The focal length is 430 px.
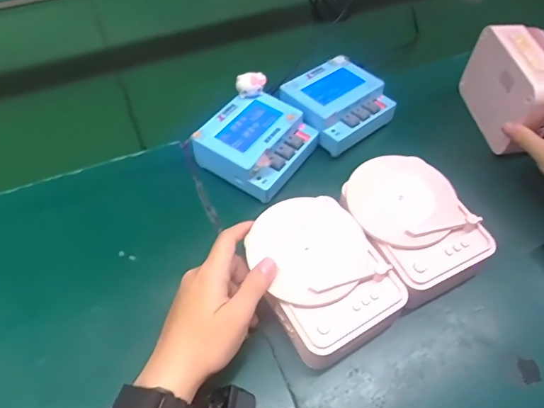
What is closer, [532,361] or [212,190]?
[532,361]

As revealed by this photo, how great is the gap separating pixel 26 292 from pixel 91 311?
62mm

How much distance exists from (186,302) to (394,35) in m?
0.54

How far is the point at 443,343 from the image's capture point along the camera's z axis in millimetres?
370

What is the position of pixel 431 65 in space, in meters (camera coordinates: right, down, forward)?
(0.242, -0.209, 0.636)

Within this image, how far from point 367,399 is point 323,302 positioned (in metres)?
0.09

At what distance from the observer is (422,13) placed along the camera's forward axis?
2.101 feet

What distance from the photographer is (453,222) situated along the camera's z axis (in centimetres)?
40.1

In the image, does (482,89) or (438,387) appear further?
(482,89)

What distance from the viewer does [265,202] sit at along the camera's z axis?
17.89 inches

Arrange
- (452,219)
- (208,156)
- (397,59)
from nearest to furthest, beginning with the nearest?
1. (452,219)
2. (208,156)
3. (397,59)

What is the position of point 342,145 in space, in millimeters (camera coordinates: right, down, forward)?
(78, -65, 475)

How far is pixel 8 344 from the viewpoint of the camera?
37.6 centimetres

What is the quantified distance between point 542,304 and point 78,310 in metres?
0.42

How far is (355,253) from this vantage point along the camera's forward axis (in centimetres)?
37.5

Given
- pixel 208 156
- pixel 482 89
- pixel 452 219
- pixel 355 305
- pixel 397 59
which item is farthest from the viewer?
pixel 397 59

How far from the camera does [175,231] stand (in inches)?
17.29

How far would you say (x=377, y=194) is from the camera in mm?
444

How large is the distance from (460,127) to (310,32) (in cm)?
28.4

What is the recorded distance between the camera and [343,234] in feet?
1.26

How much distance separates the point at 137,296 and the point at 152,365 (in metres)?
0.10

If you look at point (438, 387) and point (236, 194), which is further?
point (236, 194)

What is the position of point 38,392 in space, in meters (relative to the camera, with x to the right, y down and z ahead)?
(-0.184, 0.148, 0.357)
